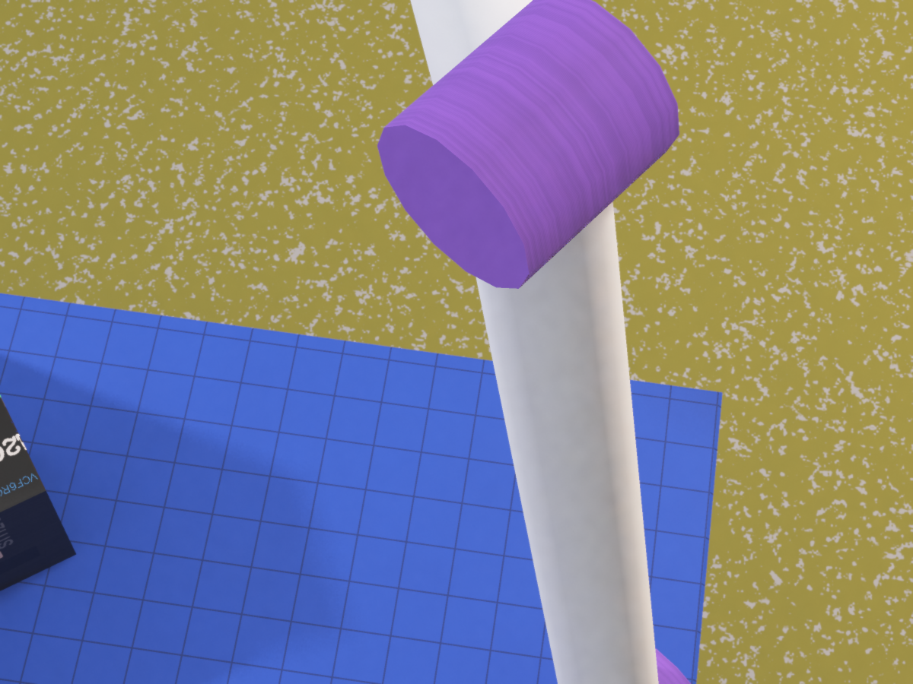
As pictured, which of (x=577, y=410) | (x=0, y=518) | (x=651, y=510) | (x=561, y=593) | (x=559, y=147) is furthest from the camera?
(x=651, y=510)

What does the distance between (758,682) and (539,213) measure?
4.199 ft

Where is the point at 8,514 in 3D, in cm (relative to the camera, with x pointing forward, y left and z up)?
(93.3, 22.2, -8.6)

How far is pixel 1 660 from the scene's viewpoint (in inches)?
38.94

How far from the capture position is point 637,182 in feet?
6.315

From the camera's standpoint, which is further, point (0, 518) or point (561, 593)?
point (0, 518)

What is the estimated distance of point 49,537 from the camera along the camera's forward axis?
98.0 cm

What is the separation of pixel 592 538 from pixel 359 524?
1.263 feet

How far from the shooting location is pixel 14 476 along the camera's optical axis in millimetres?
935

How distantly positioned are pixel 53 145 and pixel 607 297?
1468 millimetres

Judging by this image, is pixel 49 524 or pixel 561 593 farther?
pixel 49 524

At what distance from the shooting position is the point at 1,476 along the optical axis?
36.80 inches

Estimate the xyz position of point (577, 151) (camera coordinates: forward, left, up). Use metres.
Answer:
(0.487, -0.031, 0.049)

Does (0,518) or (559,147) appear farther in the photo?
(0,518)

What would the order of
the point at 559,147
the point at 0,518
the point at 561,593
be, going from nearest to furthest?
the point at 559,147 → the point at 561,593 → the point at 0,518

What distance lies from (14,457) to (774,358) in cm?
104.5

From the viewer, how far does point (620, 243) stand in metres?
1.892

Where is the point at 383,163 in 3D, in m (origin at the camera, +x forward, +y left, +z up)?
(0.515, 0.020, 0.049)

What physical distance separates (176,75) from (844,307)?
72.9 cm

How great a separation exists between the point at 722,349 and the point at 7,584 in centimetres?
98.4

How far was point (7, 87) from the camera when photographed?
196.3 cm

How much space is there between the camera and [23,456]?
940mm

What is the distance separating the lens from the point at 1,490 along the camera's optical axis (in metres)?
0.931
